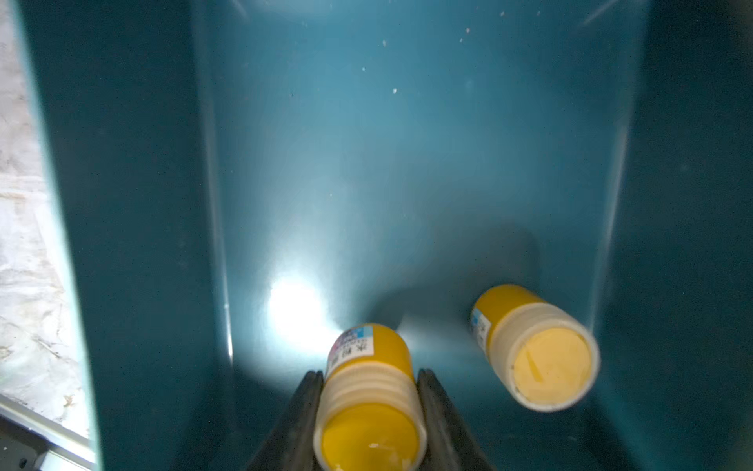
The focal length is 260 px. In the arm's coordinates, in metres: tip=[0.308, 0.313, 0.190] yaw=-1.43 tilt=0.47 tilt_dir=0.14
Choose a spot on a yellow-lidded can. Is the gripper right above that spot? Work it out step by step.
Yellow-lidded can: pixel (370, 430)
Where the gripper would land: (372, 384)
Offset right in the picture ≈ -0.001 m
Offset up in the picture ≈ 0.000 m
Picture right, in the arm's axes = (cos(yaw), sin(yaw)) = (cos(-1.43), sin(-1.43)) = (0.140, -0.990)
Picture up, in the arm's axes = (-sin(yaw), cos(yaw)) = (0.990, 0.140)
Move = offset right · picture right + offset up · picture up = -0.001 · (0.140, -0.990) + 0.000 · (0.990, 0.140) = (0.000, 0.001) m
Goal = tip + move = (0.308, 0.313) + (0.000, 0.001) = (0.308, 0.314) m
Length of the move = √(0.000² + 0.001²) = 0.001 m
Lined up (within 0.02 m)? 0.001 < 0.02, so yes
